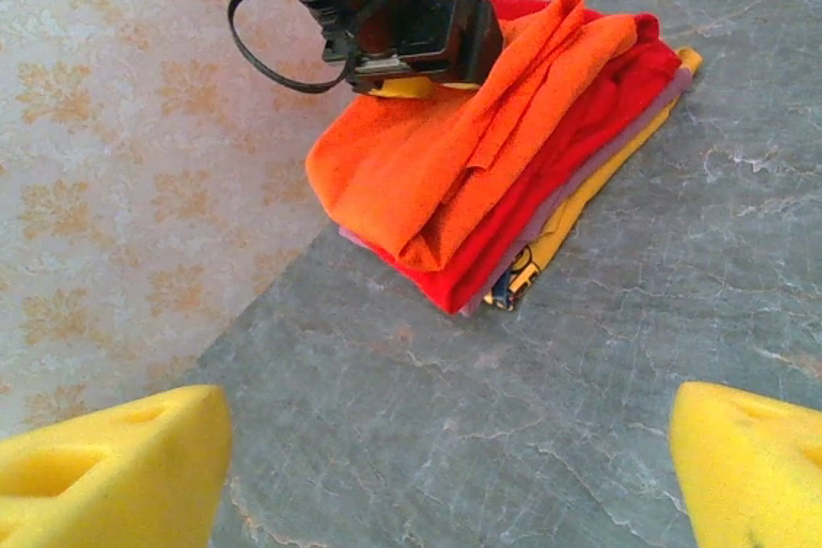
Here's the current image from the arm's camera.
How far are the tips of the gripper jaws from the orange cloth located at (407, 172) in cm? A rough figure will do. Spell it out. Twenty-four centimetres.
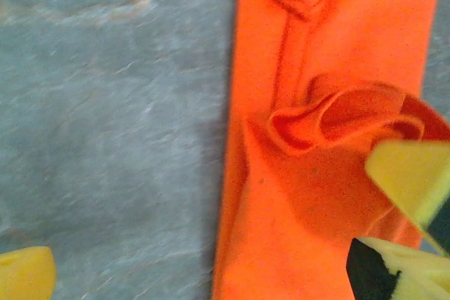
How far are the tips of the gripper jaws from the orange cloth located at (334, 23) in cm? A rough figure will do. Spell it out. Nineteen centimetres.
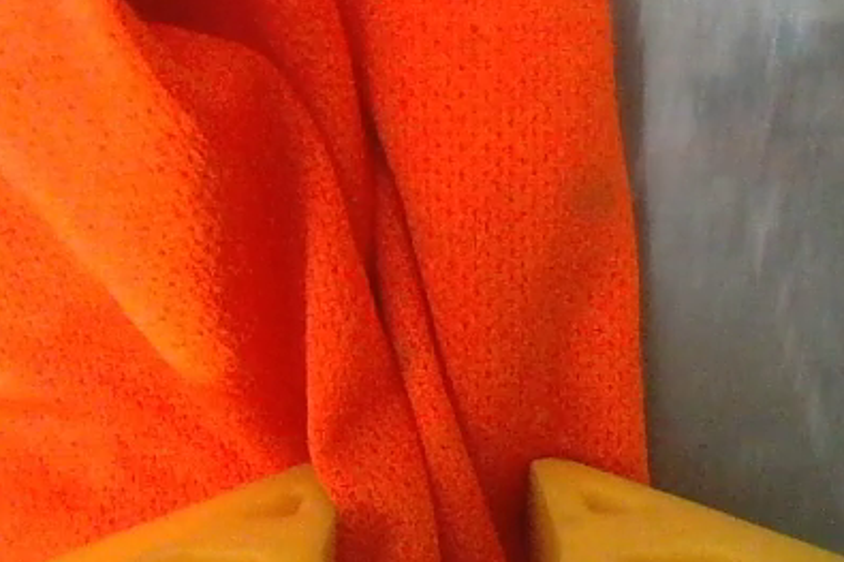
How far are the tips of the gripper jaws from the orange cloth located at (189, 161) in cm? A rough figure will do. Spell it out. Five centimetres.
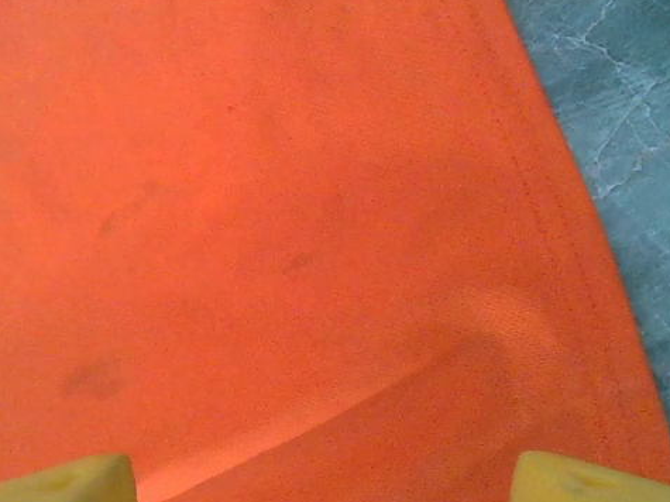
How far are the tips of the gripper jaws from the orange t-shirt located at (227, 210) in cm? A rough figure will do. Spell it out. Fourteen centimetres.
